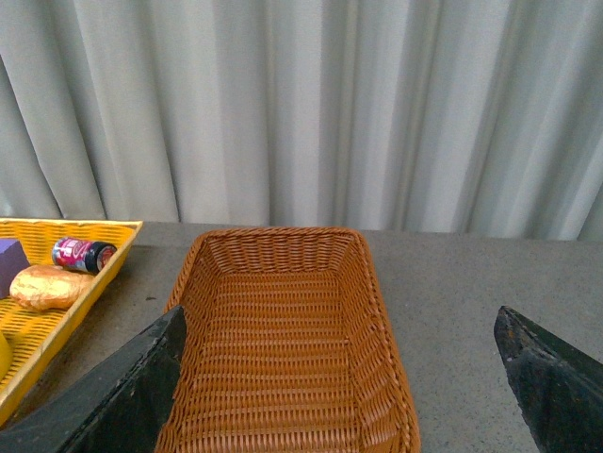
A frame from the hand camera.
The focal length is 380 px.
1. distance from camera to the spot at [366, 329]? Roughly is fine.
about 408 millimetres
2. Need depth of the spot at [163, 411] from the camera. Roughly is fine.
about 86 millimetres
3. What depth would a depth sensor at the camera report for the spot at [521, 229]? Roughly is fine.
about 682 millimetres
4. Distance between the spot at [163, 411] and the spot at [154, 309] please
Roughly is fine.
about 452 millimetres
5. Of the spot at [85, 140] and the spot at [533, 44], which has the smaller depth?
the spot at [533, 44]
